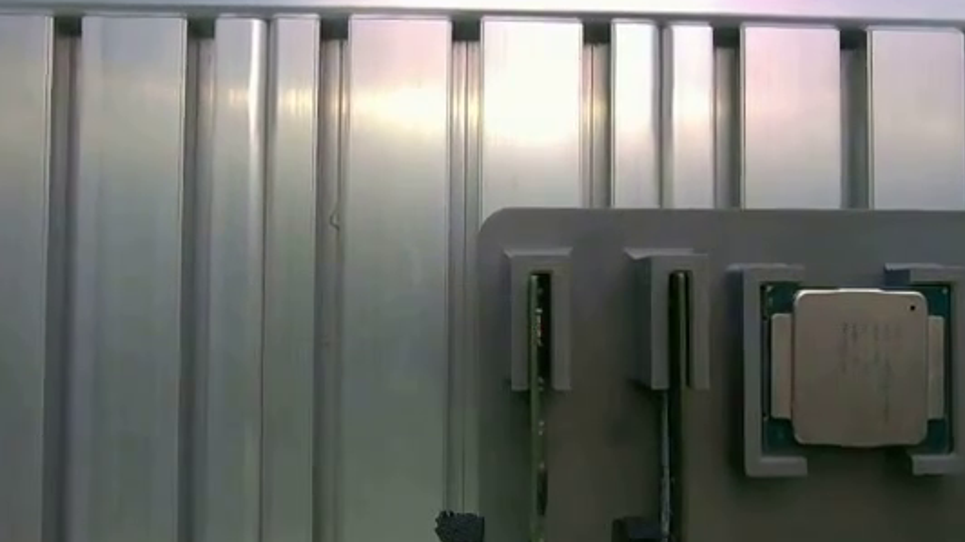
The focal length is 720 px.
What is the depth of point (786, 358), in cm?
19.6
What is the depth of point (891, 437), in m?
0.194
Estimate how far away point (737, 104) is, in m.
0.220
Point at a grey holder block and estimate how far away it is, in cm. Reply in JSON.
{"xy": [657, 267], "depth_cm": 18.6}
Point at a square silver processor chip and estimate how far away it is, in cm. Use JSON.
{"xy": [860, 339], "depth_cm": 19.5}
